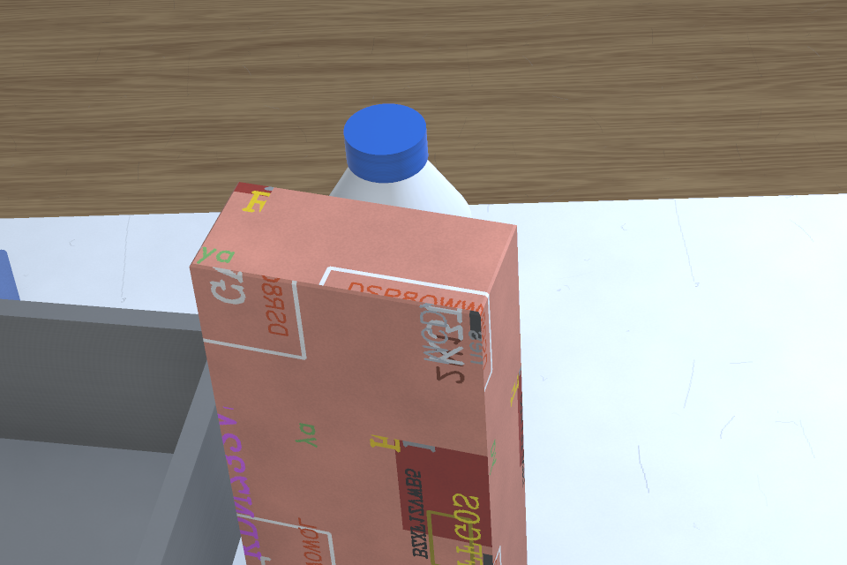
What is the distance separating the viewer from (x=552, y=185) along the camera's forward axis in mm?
1929

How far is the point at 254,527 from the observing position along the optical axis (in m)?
0.654

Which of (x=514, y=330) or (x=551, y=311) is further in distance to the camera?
(x=551, y=311)

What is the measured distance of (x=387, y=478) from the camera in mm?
614

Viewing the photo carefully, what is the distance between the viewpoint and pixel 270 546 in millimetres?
659

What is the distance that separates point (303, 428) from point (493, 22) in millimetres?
1584

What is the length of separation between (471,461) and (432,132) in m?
1.427

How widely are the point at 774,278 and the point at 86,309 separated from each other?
0.301 m

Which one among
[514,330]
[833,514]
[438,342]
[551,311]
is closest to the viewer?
[438,342]

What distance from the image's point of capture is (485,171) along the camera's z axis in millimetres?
1952

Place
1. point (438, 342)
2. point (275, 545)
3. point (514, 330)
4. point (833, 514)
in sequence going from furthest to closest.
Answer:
point (833, 514) > point (275, 545) > point (514, 330) > point (438, 342)

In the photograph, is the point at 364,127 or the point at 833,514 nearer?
the point at 364,127

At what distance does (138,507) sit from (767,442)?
9.94 inches

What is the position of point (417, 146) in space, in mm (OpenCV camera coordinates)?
(-2, -49, 667)

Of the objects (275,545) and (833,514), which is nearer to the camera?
(275,545)

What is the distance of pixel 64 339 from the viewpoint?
722mm

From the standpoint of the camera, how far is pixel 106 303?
831mm

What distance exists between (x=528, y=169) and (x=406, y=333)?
1.397 meters

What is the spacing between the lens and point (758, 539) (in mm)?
712

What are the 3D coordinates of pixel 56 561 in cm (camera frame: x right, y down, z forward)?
(-14.2, 10.8, 72.0)

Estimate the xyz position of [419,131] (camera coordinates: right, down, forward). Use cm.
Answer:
(-0.1, -5.4, 67.1)

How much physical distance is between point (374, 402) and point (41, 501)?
212 mm

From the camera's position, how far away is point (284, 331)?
0.580 m
